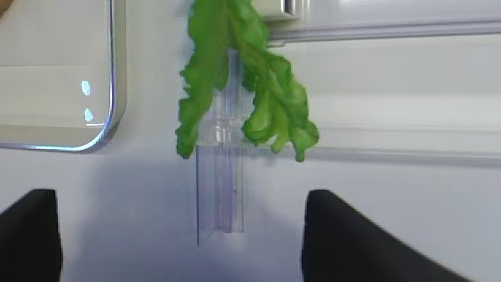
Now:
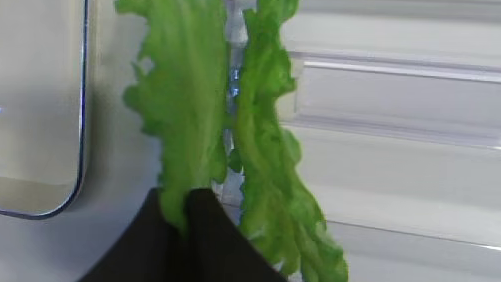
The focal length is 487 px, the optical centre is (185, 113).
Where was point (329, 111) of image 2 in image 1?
[336, 20]
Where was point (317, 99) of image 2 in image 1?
[324, 11]
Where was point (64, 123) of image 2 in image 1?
[106, 71]
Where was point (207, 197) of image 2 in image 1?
on the gripper
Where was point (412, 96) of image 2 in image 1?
out of view
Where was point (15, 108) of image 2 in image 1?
[66, 64]
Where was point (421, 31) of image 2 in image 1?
out of view
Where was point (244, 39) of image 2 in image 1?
out of view
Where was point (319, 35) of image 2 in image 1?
out of view
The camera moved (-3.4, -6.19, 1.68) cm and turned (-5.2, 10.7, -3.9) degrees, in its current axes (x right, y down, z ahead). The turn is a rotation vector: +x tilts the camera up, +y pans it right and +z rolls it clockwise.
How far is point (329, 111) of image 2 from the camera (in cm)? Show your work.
Match in image 1: (336, 20)
Lens distortion: small
Corrected for the turn = (336, 20) rotated by (5.2, -10.7, 3.9) degrees = (250, -15)
Shift in y = -15 - 111 = -126 px
Pixels from centre = -15 - 113 = -128 px
Depth = (focal length · move down - pixels from centre · move ahead) / shift = (487 · (-6.19) - (-128) · 1.68) / (-126) = (-3014.53 - (-215.04)) / (-126) = -2799.49 / (-126) = 22.2 cm
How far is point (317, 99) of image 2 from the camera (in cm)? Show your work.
Match in image 1: (324, 11)
Lens distortion: small
Corrected for the turn = (324, 11) rotated by (5.2, -10.7, 3.9) degrees = (239, -25)
Shift in y = -25 - 99 = -124 px
Pixels from centre = -25 - 113 = -138 px
Depth = (focal length · move down - pixels from centre · move ahead) / shift = (487 · (-6.19) - (-138) · 1.68) / (-124) = (-3014.53 - (-231.84)) / (-124) = -2782.69 / (-124) = 22.4 cm
